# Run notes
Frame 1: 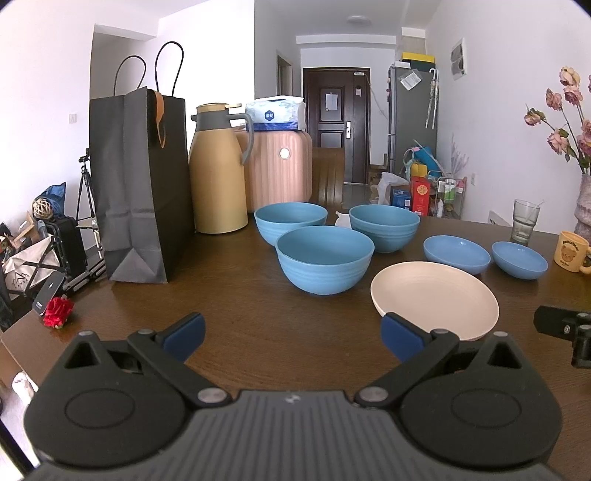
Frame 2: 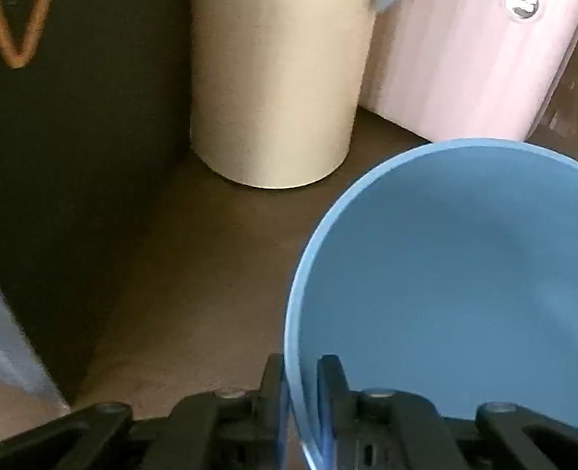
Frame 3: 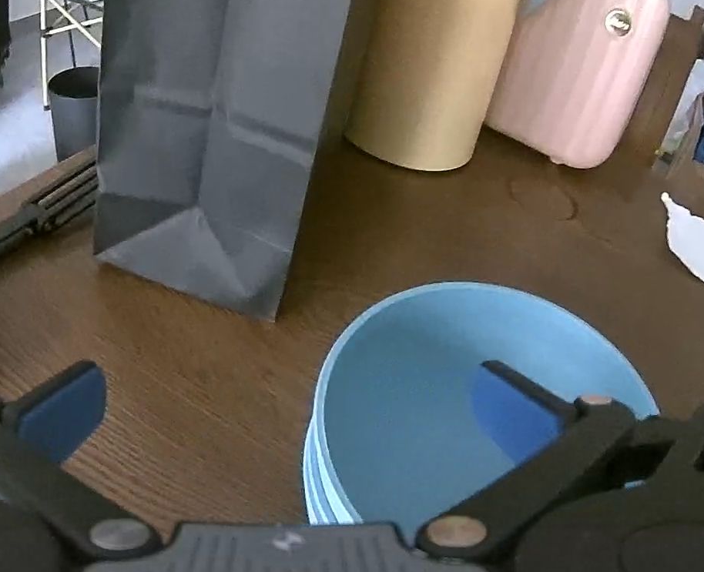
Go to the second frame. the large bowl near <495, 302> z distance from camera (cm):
21.3
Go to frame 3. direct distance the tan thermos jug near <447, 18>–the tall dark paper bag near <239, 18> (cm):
24.7
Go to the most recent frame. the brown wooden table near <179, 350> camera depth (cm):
33.4
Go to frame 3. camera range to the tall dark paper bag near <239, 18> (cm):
24.7
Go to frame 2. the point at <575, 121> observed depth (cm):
65.4
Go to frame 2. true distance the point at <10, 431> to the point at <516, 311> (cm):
30.5
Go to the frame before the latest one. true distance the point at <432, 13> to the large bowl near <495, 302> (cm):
28.7
